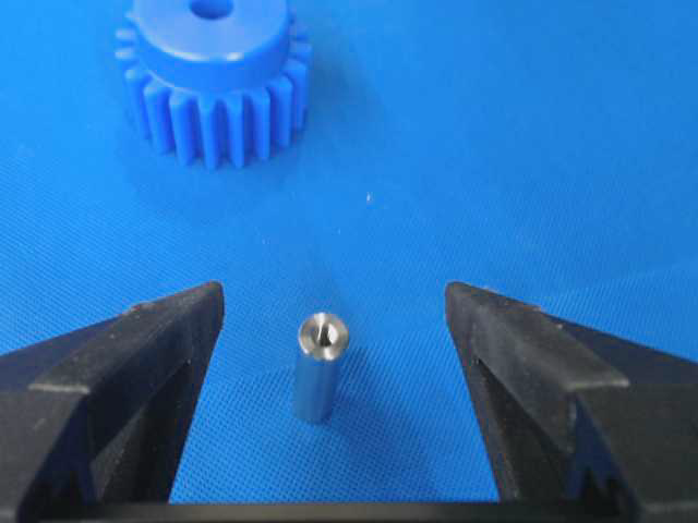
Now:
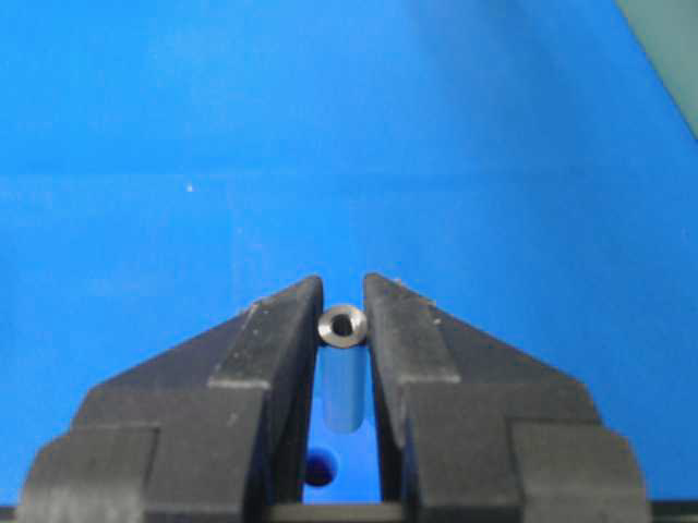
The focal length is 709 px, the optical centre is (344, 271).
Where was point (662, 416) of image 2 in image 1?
[570, 15]
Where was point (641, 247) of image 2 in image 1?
out of view
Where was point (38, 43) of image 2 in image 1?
out of view
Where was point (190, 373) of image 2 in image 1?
on the gripper
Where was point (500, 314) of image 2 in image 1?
out of view
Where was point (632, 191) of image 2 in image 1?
out of view
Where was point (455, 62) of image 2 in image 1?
out of view
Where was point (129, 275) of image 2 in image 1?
out of view
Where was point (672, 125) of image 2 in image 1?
out of view
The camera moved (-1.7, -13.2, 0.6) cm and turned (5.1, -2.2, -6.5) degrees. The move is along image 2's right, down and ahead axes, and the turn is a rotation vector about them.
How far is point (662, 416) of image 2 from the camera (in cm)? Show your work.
Match in image 1: (570, 15)
Lens distortion: small
With the camera's turn undone = (570, 15) rotated by (-5.1, 2.2, 6.5) degrees = (618, 109)
Shift in y = 109 - 416 = -307 px
Pixels from centre = 109 - 271 = -162 px
Depth = (focal length · move down - pixels from centre · move ahead) / shift = (709 · (-13.2) - (-162) · 0.6) / (-307) = (-9358.8 - (-97.2)) / (-307) = -9261.6 / (-307) = 30.2 cm
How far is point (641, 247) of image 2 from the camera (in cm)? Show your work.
Match in image 1: out of view, so can't triangulate
Depth by eye ≈ 35.8 cm
